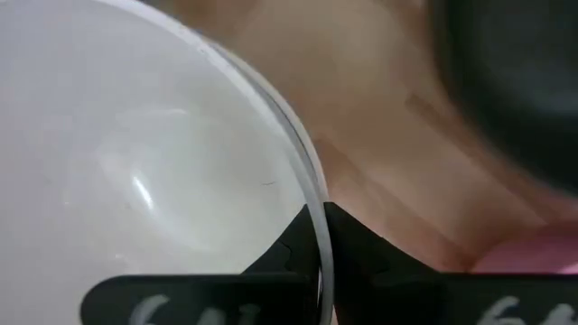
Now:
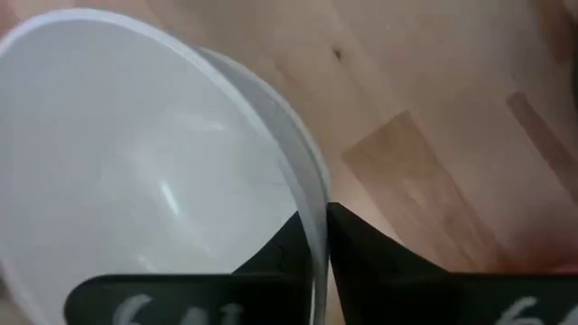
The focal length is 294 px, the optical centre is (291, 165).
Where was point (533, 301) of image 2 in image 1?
on the gripper
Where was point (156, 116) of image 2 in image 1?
[68, 197]
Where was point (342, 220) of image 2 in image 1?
on the gripper
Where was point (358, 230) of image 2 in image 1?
on the gripper
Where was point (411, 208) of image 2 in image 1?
hidden
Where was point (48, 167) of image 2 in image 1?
out of view
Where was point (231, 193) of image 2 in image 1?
[164, 250]
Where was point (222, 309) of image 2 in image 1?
on the gripper
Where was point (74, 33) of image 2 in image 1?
out of view
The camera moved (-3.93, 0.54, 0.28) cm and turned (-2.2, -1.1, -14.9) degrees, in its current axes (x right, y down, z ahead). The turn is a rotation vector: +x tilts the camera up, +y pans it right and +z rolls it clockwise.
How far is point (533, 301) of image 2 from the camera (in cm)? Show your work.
In image 1: it moves with the camera, so can't triangulate
Depth by eye ≈ 3.5 cm
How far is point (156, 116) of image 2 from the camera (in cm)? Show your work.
In image 1: (68, 197)
Lens distortion: small
Corrected for the turn = (68, 197) rotated by (2.2, 1.1, 14.9) degrees = (77, 129)
Shift in x = 77 − 156 = -79 px
Pixels from centre = 77 − 291 = -214 px
Depth = (focal length × move right − pixels from centre × move ahead) ÷ shift = (294 × (-3.93) − (-214) × 0.28) ÷ (-79) = (-1155.42 − (-59.92)) ÷ (-79) = -1095.5 ÷ (-79) = 13.9 cm
